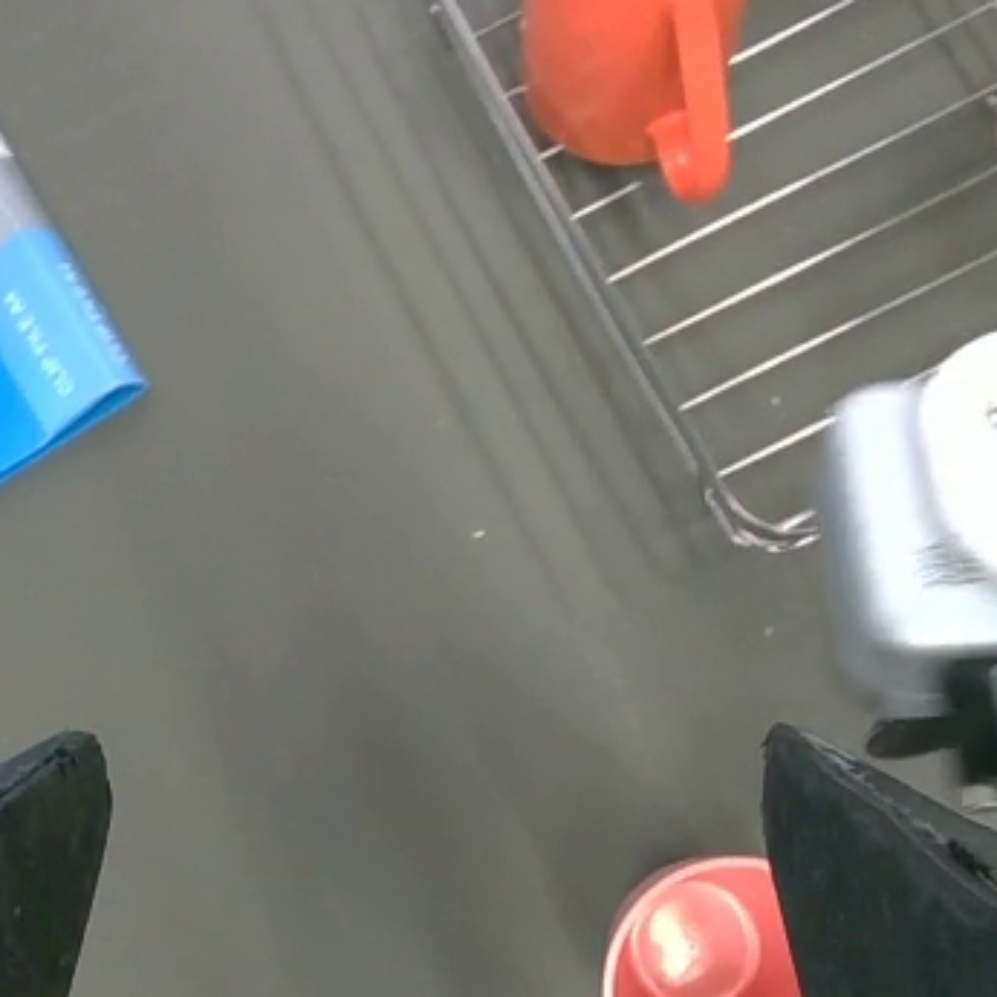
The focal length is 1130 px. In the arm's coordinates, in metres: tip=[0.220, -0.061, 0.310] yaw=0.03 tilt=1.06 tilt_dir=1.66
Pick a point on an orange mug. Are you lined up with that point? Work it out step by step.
Orange mug: at (634, 1)
Where the gripper would land if lowered vertically: (515, 801)
Offset right in the image ≈ 0.046 m
Offset up in the image ≈ 0.249 m
Image right, in the arm's axes = (cos(yaw), sin(yaw)) = (cos(0.03), sin(0.03)) = (1.000, 0.030)
Image up, in the arm's axes = (-sin(yaw), cos(yaw)) = (-0.030, 1.000)
Move = offset right × image right + offset up × image up = 0.046 × (1.000, 0.030) + 0.249 × (-0.030, 1.000) = (0.039, 0.250) m
Target = tip + move = (0.220, -0.061) + (0.039, 0.250) = (0.259, 0.189) m
Length of the move = √(0.039² + 0.250²) = 0.253 m
Lined up (within 0.02 m)? 0.253 ≥ 0.02, so no
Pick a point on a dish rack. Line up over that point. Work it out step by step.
Dish rack: at (874, 235)
Where the gripper would land if lowered vertically: (515, 801)
Offset right in the image ≈ 0.148 m
Offset up in the image ≈ 0.224 m
Image right, in the arm's axes = (cos(yaw), sin(yaw)) = (cos(0.03), sin(0.03)) = (1.000, 0.030)
Image up, in the arm's axes = (-sin(yaw), cos(yaw)) = (-0.030, 1.000)
Move = offset right × image right + offset up × image up = 0.148 × (1.000, 0.030) + 0.224 × (-0.030, 1.000) = (0.141, 0.228) m
Target = tip + move = (0.220, -0.061) + (0.141, 0.228) = (0.361, 0.167) m
Length of the move = √(0.141² + 0.228²) = 0.268 m
Lined up already (within 0.02 m)? 0.268 ≥ 0.02, so no
